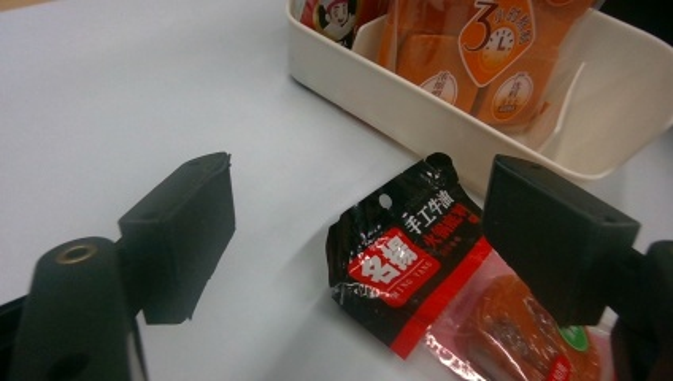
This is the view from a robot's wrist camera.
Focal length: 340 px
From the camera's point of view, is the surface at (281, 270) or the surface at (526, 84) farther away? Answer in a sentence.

Checking the surface at (526, 84) against the surface at (281, 270), the farther from the camera turns out to be the surface at (526, 84).

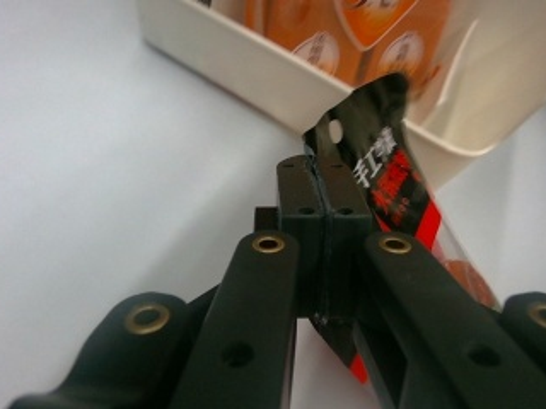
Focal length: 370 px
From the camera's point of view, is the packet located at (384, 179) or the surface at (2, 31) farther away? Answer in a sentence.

Checking the surface at (2, 31) against the packet located at (384, 179), the farther from the camera turns out to be the surface at (2, 31).

